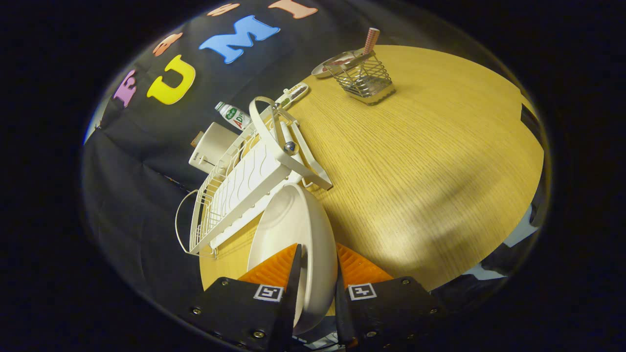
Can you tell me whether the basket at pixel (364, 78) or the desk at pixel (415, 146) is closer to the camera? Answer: the desk
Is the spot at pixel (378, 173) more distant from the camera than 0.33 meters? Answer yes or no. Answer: no
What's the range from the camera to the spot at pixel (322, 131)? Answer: around 29.1 centimeters
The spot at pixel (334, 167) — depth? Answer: around 23.5 centimeters
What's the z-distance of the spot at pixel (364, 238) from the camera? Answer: around 15.9 centimeters
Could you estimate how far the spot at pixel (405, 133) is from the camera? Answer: around 17.9 centimeters
